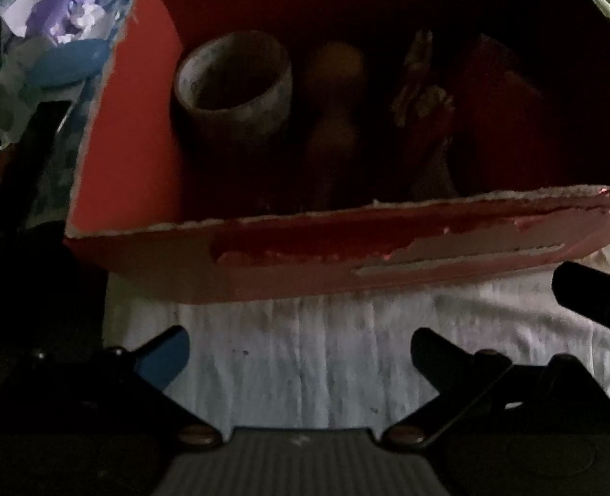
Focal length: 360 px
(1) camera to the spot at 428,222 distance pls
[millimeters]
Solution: 106 millimeters.
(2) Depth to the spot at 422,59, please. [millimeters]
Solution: 197 millimeters.
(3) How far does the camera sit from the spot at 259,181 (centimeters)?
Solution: 22.5 centimeters.
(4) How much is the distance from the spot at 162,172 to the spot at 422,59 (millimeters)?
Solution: 177 millimeters.
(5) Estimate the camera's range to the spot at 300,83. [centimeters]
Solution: 21.2 centimeters.
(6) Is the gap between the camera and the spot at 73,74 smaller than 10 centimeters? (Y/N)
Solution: N.
